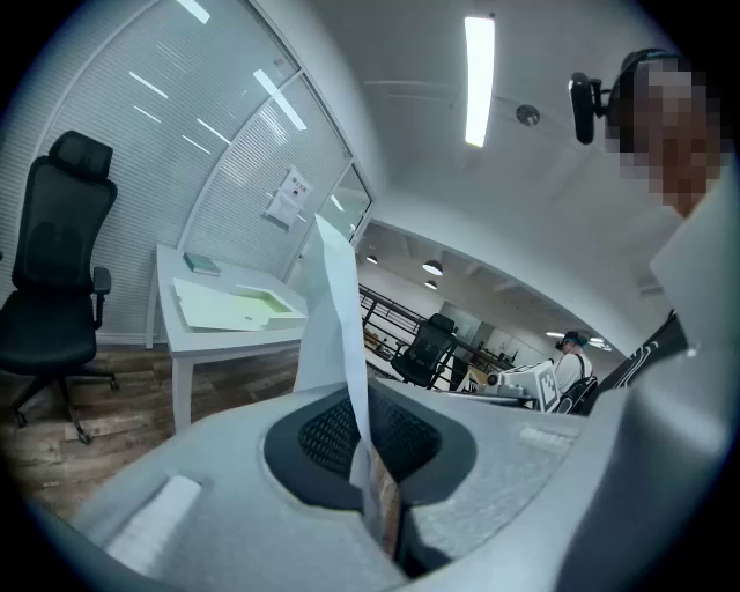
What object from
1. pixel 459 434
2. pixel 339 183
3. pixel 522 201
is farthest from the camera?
pixel 522 201

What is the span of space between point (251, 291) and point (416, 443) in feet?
3.18

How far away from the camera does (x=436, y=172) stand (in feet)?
8.37

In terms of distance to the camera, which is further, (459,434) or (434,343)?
(434,343)

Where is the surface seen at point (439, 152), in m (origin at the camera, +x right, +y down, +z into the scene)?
(1.160, -2.336, 2.274)

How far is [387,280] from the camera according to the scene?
5.33m

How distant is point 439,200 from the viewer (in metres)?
2.50

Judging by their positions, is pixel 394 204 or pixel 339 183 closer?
pixel 339 183

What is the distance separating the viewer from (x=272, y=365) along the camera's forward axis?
1.52 m

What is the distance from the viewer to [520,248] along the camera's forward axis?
2.05 meters

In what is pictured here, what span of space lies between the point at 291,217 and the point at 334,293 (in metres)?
1.75

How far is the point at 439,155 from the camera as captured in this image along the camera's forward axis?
2.34 m

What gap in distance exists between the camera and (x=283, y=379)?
143.2 centimetres

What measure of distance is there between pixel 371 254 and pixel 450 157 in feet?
11.46

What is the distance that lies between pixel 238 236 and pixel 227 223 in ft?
0.47

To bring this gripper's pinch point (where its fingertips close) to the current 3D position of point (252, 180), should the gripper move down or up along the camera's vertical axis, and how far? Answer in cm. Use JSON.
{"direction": "up", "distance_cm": 90.4}

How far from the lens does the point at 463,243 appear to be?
7.605ft

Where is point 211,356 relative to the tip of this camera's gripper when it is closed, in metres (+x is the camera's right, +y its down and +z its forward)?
(-0.430, 0.114, 0.248)

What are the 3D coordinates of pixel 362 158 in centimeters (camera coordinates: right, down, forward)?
(-8.3, -171.9, 188.7)

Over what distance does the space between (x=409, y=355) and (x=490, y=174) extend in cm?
322.5

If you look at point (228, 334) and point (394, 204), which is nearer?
point (228, 334)

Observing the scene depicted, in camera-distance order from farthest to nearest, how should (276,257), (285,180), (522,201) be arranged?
(522,201) → (276,257) → (285,180)

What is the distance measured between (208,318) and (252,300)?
15.22 inches

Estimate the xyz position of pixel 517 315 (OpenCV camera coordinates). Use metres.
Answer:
(4.591, 0.643, 4.436)

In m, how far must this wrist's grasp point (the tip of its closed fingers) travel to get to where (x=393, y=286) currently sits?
5.21

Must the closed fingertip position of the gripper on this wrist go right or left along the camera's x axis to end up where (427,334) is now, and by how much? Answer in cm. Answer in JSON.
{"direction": "right", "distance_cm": 75.2}

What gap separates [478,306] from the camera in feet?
15.74
